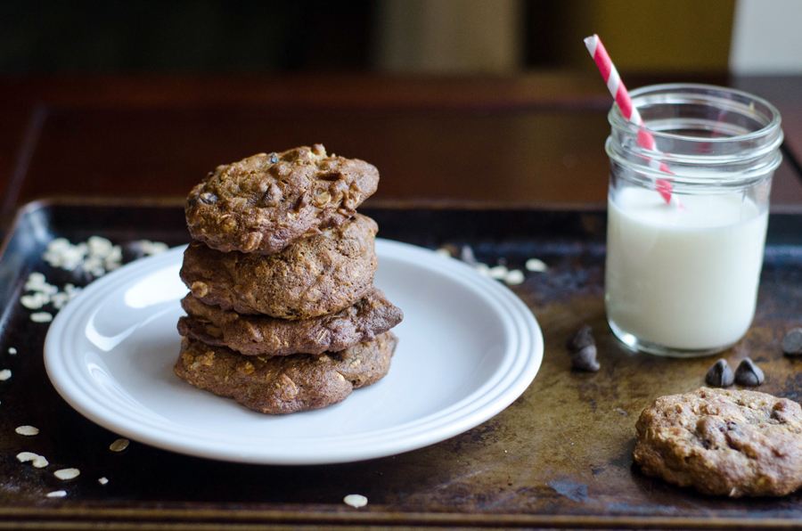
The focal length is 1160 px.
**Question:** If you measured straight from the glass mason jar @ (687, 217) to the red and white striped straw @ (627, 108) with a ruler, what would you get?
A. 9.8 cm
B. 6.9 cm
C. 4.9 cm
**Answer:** C. 4.9 cm

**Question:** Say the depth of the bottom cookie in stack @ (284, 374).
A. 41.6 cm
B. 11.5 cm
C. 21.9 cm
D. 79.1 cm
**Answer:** A. 41.6 cm

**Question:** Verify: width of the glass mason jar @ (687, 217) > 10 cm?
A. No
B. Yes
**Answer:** A. No

